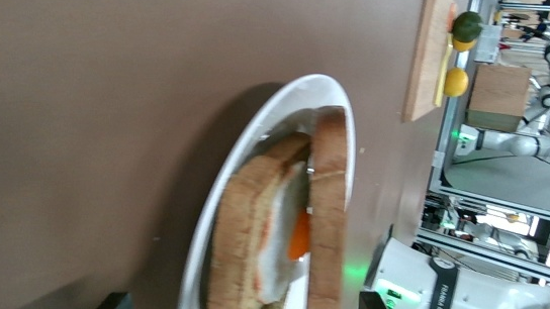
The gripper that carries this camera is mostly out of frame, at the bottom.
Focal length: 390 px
Based on the wrist camera, what up or down move of the end effector aligns it with the plate @ column 314, row 93? In cm, please. Digits only. Count down as positive.

-9.3

you're the gripper. is the egg slice @ column 274, row 269 less than 5.1 centimeters from your fingertips? (yes/no)

no

Is the plate @ column 314, row 93 beyond where the jaws end up after a 6 centimeters advance along their pointing direction? (yes/no)

yes

